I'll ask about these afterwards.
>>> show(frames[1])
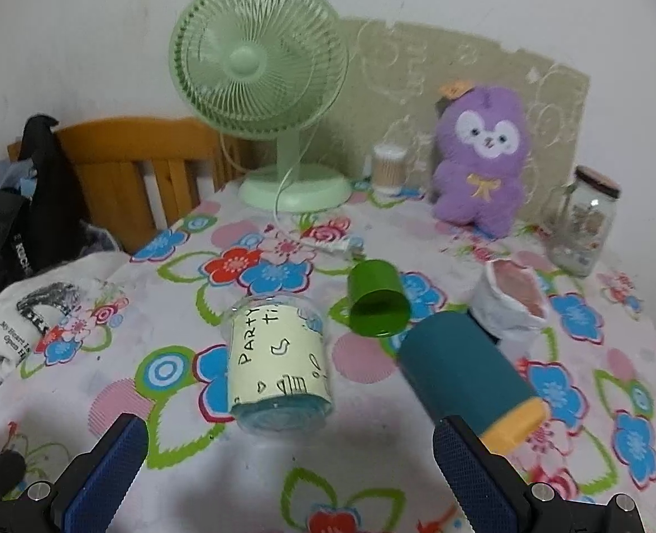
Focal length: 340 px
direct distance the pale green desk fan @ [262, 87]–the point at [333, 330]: 273 millimeters
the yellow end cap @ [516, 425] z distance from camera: 159 millimeters
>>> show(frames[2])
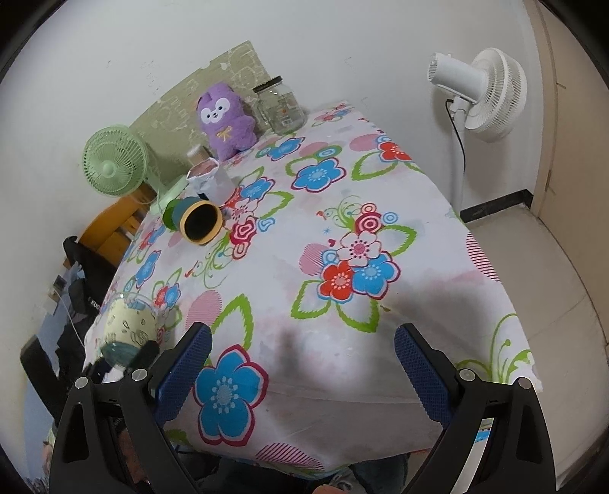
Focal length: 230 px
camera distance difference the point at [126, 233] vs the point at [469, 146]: 196 millimeters
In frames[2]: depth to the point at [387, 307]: 161 millimeters
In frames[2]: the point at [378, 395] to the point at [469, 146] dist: 928 millimeters
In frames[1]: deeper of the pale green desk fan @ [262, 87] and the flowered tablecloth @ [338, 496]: The pale green desk fan
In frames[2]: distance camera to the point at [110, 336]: 171 millimeters
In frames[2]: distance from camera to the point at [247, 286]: 237 millimeters
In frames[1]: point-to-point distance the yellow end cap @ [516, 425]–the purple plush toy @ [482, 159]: 359 millimeters
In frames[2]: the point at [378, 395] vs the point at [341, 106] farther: The point at [341, 106]
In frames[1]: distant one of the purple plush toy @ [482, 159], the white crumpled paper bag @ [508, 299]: The purple plush toy
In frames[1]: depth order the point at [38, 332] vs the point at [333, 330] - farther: The point at [38, 332]
